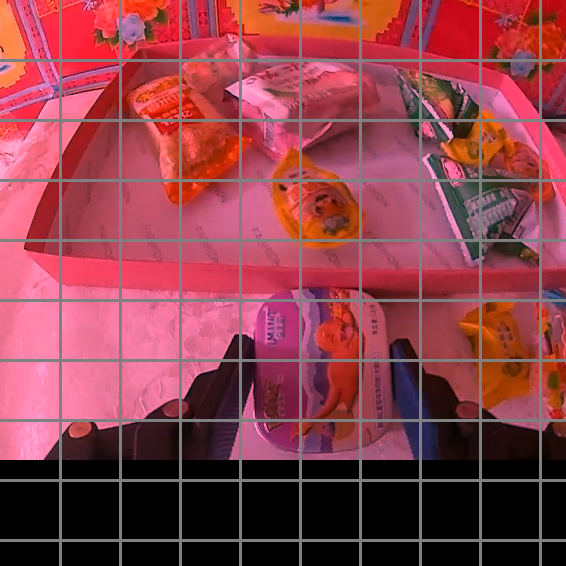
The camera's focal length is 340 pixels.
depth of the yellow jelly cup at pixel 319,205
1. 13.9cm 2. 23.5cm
1. 13.9cm
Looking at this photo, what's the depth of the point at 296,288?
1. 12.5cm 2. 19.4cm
1. 12.5cm
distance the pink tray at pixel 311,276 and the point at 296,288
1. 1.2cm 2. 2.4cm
1. 1.2cm
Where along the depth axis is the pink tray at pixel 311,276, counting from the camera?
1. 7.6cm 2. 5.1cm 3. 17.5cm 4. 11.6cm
4. 11.6cm
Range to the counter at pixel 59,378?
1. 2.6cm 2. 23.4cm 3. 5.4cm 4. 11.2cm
4. 11.2cm
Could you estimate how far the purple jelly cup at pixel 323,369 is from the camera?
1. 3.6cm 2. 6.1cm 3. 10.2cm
3. 10.2cm
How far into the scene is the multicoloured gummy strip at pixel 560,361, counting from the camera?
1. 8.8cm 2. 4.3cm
1. 8.8cm
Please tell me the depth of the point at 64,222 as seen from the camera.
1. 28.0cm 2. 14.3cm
2. 14.3cm
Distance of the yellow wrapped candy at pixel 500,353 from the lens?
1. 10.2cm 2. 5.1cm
1. 10.2cm
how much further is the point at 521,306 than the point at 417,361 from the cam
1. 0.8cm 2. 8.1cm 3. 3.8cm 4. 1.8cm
3. 3.8cm
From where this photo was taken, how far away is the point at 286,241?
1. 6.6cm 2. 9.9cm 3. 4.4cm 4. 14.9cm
4. 14.9cm
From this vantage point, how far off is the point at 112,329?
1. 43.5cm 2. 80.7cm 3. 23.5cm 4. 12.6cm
4. 12.6cm
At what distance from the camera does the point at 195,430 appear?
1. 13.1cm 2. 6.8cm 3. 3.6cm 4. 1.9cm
2. 6.8cm
